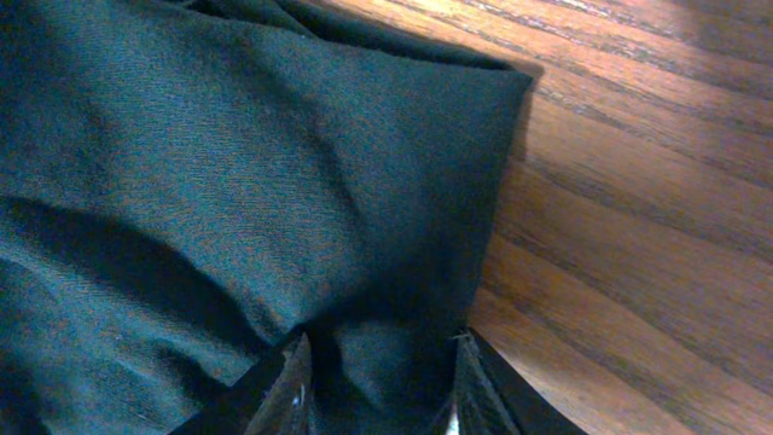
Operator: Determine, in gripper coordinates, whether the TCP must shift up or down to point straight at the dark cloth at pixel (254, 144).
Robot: up
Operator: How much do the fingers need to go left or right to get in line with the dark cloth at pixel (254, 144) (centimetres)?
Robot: left 3.5 cm
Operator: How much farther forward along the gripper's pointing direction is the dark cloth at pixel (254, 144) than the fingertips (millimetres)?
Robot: 31 mm
